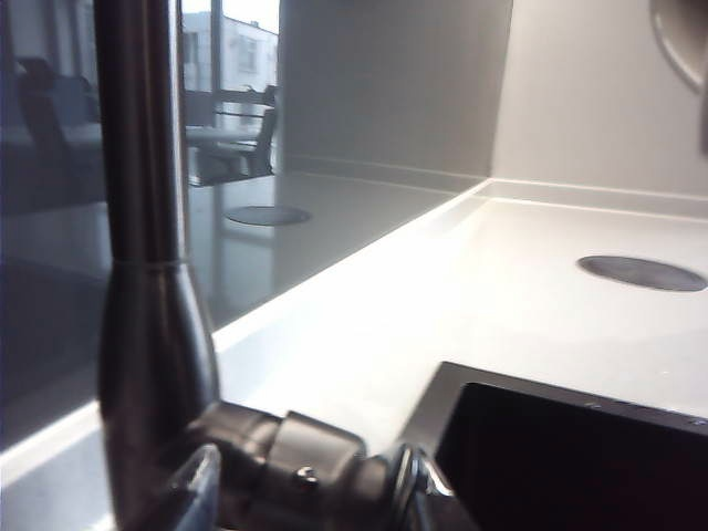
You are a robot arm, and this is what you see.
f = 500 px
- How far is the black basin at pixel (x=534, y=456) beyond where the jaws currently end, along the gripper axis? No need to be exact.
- Still 8 in.
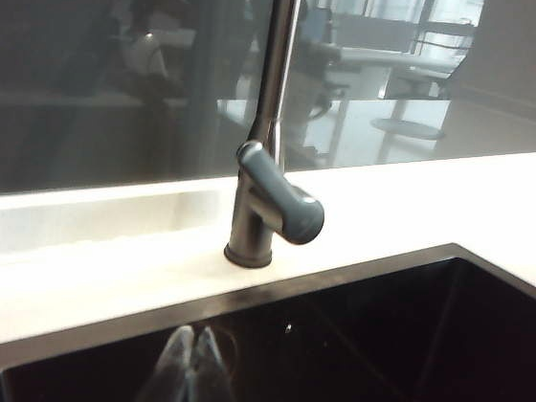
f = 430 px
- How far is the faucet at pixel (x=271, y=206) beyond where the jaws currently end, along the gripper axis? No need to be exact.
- Still 9 in.
